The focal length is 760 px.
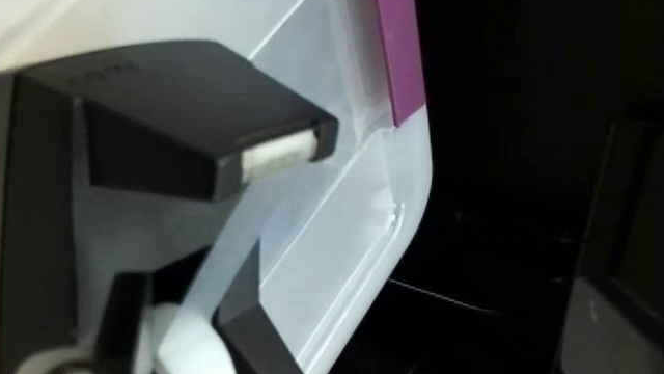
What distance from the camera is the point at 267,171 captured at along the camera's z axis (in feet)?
0.516

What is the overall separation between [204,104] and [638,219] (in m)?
0.530

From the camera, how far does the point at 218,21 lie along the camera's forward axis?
0.750ft

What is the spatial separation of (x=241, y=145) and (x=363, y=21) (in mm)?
167

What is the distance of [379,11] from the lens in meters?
0.308

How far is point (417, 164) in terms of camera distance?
1.290 ft

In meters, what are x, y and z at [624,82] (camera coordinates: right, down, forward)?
(0.213, -0.077, 0.606)

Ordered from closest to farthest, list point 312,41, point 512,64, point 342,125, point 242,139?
point 242,139 < point 312,41 < point 342,125 < point 512,64

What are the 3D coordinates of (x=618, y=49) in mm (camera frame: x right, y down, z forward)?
(207, -100, 600)

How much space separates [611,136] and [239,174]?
20.58 inches

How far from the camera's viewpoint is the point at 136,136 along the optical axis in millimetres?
148

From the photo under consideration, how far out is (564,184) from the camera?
65.8cm

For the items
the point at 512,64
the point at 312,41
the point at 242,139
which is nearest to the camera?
the point at 242,139

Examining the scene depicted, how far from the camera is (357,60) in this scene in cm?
31.3

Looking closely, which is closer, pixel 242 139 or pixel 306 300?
pixel 242 139

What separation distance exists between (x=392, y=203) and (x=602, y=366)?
0.774 feet

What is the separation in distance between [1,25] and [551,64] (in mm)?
530

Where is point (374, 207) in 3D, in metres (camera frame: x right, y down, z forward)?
(0.019, 0.010, 0.374)

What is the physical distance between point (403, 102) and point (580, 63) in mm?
311

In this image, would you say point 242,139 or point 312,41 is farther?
point 312,41

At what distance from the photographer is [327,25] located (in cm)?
28.4

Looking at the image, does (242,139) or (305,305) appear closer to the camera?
(242,139)

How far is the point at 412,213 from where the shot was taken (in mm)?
409
